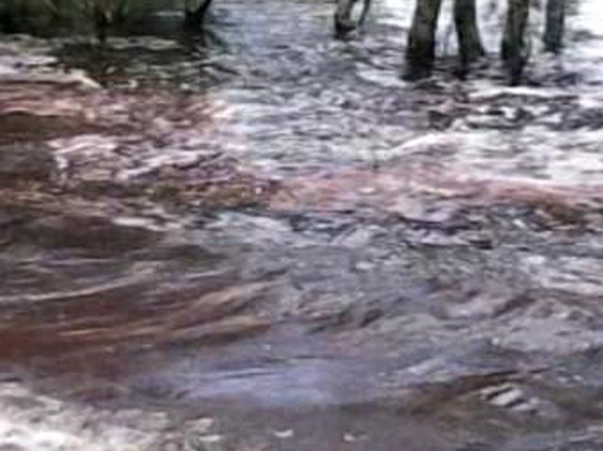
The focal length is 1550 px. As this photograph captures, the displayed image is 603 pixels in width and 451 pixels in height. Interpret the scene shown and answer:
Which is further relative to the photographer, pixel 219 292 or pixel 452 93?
pixel 452 93

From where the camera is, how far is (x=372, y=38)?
33.0 m

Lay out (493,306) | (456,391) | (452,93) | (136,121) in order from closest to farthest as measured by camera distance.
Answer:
(456,391), (493,306), (136,121), (452,93)

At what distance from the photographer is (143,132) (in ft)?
57.0

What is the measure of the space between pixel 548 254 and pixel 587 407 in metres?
3.75

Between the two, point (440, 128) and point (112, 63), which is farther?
point (112, 63)

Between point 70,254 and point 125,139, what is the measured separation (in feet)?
20.0

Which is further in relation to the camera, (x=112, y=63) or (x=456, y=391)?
(x=112, y=63)

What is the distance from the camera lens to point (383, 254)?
11220 millimetres

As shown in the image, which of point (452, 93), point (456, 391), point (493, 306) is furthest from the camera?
point (452, 93)

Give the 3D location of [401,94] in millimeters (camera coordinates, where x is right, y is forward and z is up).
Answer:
(1479, 22974, 1945)

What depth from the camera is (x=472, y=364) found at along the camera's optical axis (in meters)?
8.54

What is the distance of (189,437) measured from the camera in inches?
276

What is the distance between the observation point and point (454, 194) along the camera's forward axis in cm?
1409

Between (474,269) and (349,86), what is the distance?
13.4 meters

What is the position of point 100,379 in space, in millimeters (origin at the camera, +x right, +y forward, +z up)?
(-1012, 7828, -771)

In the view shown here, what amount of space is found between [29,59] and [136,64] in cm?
174

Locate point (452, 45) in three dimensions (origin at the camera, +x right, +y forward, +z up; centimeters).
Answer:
(305, 3112, 364)

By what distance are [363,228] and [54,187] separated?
290 cm

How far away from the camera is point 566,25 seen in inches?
1458

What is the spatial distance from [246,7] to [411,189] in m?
26.4

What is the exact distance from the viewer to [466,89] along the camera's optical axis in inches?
943

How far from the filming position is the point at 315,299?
9816mm
